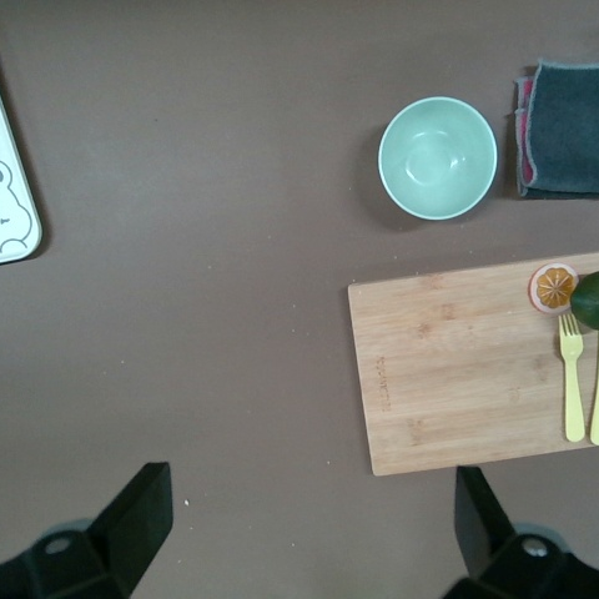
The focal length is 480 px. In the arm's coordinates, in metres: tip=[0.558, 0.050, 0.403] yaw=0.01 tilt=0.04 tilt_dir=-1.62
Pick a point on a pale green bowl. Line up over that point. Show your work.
Pale green bowl: at (437, 156)
Going straight down, the gripper lands at: (338, 300)
Gap right in the picture ≈ 0.112 m
Gap up in the picture ≈ 0.159 m
Picture right, in the arm's axes = (cos(yaw), sin(yaw)) = (cos(0.01), sin(0.01)) = (1.000, 0.010)
Picture up, in the arm's axes = (-sin(yaw), cos(yaw)) = (-0.010, 1.000)
Move = gap right * picture right + gap up * picture up = 0.112 * (1.000, 0.010) + 0.159 * (-0.010, 1.000) = (0.110, 0.160) m
Target = tip + move = (0.558, 0.050) + (0.110, 0.160) = (0.668, 0.210) m
Length of the move = sqrt(0.110^2 + 0.160^2) = 0.194 m
Lined up to begin with (within 0.02 m)? 0.194 >= 0.02, so no
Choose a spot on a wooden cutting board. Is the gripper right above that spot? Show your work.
Wooden cutting board: at (462, 365)
Going straight down, the gripper lands at: (338, 300)
Gap right in the picture ≈ 0.144 m
Gap up in the picture ≈ -0.077 m
Picture right, in the arm's axes = (cos(yaw), sin(yaw)) = (cos(0.01), sin(0.01)) = (1.000, 0.010)
Picture up, in the arm's axes = (-sin(yaw), cos(yaw)) = (-0.010, 1.000)
Move = gap right * picture right + gap up * picture up = 0.144 * (1.000, 0.010) + (-0.077) * (-0.010, 1.000) = (0.145, -0.076) m
Target = tip + move = (0.558, 0.050) + (0.145, -0.076) = (0.703, -0.026) m
Length of the move = sqrt(0.145^2 + (-0.076)^2) = 0.164 m
Lined up (within 0.02 m)? 0.164 >= 0.02, so no
